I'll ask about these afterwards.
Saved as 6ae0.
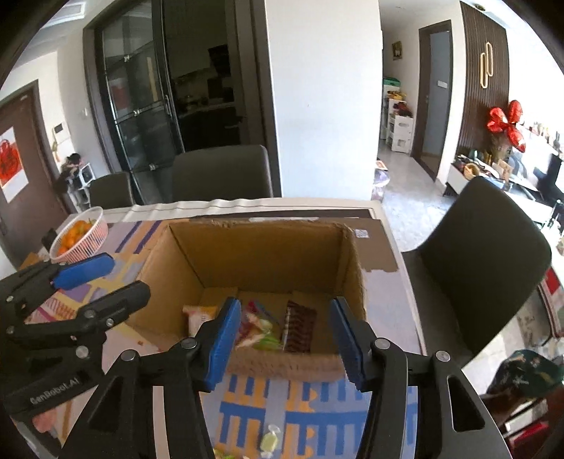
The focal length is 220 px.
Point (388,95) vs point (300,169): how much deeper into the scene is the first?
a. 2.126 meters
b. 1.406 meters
b
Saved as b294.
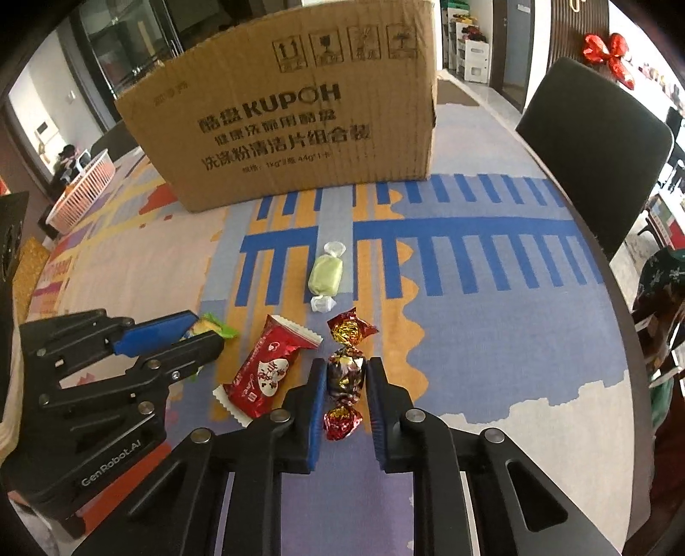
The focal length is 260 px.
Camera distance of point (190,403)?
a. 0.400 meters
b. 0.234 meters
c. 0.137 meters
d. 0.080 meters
c
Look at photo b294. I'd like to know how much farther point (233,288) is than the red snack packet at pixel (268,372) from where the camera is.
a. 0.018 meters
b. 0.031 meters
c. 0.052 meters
c
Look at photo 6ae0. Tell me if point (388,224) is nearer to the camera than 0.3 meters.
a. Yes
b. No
b
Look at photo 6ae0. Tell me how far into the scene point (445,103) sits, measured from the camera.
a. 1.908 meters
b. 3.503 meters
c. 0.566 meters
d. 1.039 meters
a
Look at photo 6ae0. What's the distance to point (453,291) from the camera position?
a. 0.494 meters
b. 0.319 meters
a
